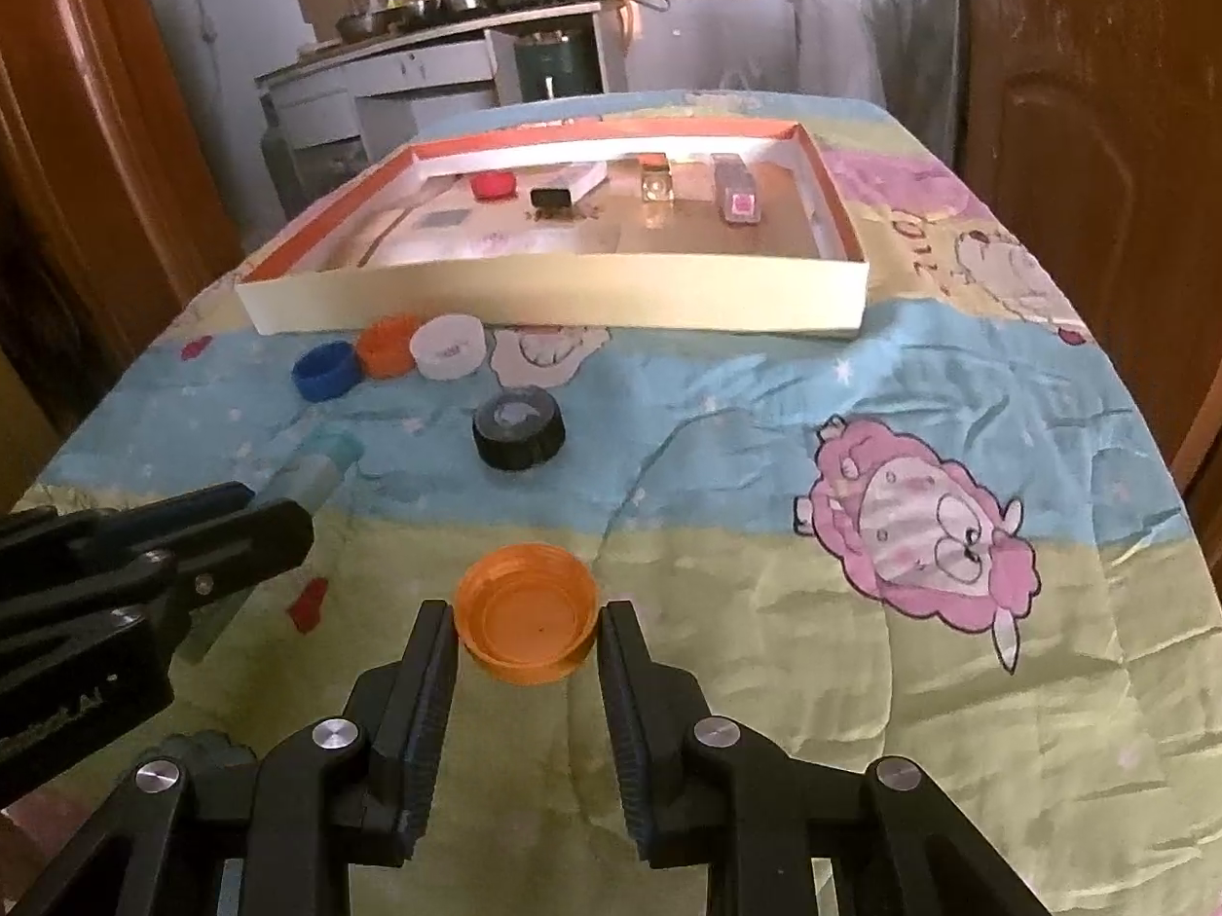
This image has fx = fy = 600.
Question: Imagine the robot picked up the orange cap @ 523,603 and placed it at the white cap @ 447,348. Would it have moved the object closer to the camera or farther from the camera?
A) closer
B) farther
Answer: B) farther

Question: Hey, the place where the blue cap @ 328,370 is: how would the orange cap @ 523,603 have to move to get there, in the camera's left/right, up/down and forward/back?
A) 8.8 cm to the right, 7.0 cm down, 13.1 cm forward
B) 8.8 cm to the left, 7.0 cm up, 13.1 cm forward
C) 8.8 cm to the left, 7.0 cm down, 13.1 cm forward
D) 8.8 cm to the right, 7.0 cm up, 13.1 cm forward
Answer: B) 8.8 cm to the left, 7.0 cm up, 13.1 cm forward

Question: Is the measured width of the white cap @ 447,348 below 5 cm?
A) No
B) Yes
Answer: B) Yes

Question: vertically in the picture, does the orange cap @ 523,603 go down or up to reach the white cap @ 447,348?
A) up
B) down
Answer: A) up

